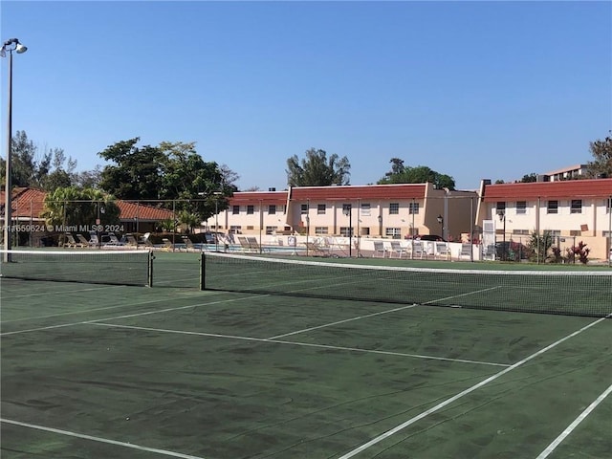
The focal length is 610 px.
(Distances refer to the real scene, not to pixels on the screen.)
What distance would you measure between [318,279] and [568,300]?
8.31 metres

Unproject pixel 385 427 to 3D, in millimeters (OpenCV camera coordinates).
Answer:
(737, 1831, 5648)

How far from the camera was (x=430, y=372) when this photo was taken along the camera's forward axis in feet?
25.9

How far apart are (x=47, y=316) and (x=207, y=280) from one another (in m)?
8.02

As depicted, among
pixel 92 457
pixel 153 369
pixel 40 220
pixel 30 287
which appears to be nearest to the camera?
pixel 92 457

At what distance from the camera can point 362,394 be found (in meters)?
6.80

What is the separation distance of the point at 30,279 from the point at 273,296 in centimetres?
896

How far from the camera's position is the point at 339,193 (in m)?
55.2

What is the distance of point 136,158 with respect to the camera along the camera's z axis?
67.0 m

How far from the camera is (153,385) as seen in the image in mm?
7055

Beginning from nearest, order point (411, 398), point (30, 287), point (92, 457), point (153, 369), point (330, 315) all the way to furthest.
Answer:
point (92, 457)
point (411, 398)
point (153, 369)
point (330, 315)
point (30, 287)

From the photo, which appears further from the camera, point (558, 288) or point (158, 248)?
point (158, 248)

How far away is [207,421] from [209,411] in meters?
0.31

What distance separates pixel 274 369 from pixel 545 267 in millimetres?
23215

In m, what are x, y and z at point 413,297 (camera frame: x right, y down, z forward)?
(2.81, 1.79, 16.00)

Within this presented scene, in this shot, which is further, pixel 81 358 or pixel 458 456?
pixel 81 358

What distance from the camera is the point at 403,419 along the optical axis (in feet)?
19.4

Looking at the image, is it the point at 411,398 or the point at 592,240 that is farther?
the point at 592,240

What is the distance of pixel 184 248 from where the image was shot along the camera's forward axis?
40.6 m

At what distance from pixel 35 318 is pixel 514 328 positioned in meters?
9.15

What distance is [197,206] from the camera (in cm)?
4984

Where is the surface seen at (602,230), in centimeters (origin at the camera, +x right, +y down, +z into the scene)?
(2031, 10, 4188)

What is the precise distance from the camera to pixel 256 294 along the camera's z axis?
650 inches
